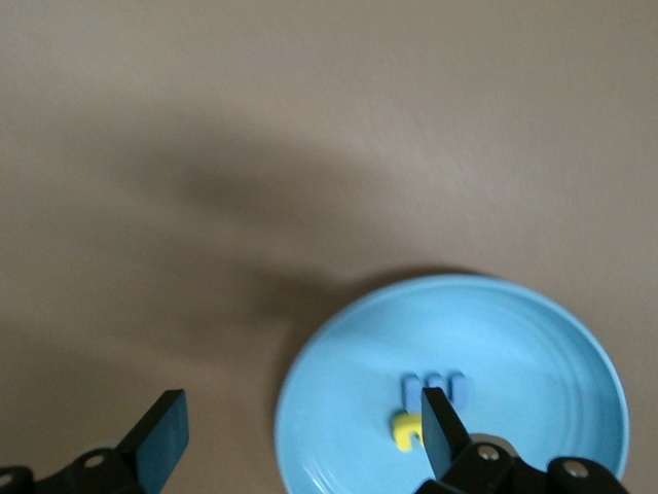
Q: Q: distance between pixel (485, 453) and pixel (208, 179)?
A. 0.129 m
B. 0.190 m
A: B. 0.190 m
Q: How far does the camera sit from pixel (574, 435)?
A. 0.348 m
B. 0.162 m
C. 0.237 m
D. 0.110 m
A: C. 0.237 m
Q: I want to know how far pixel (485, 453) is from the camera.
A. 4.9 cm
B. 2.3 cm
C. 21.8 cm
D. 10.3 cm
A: D. 10.3 cm
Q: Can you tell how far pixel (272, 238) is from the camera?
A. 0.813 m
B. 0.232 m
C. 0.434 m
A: B. 0.232 m
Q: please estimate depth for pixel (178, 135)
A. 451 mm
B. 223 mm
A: B. 223 mm
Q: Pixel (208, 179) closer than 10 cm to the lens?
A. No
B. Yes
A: A. No
